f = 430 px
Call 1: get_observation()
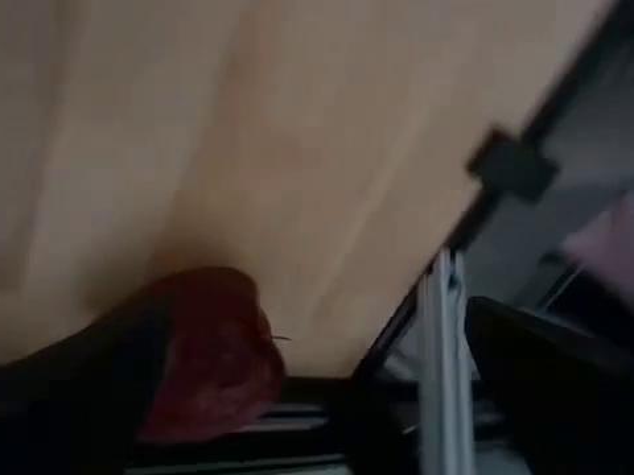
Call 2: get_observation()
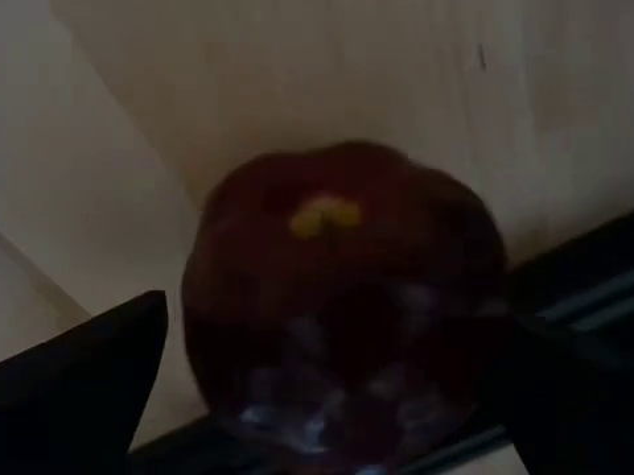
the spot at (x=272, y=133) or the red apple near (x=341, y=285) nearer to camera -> red apple near (x=341, y=285)
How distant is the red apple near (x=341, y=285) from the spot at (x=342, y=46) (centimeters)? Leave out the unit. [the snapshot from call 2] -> 6.0
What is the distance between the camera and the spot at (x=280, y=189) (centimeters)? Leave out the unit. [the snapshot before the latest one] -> 18.9
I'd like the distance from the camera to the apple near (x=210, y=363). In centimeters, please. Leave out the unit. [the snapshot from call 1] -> 15.6
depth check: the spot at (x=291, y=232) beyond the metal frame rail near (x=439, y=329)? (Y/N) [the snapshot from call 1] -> N
